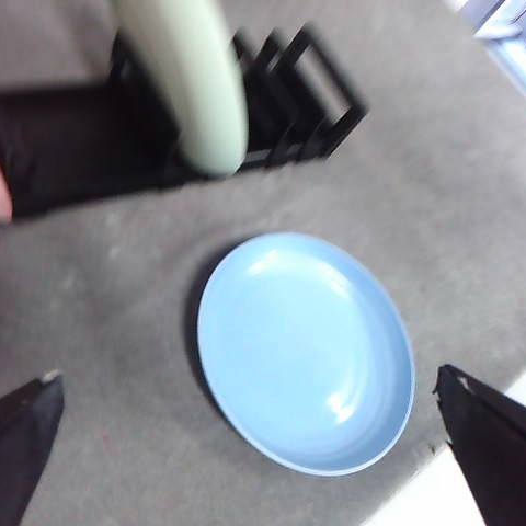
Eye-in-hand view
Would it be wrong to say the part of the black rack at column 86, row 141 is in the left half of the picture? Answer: no
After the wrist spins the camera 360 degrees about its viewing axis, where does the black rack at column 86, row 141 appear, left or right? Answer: left
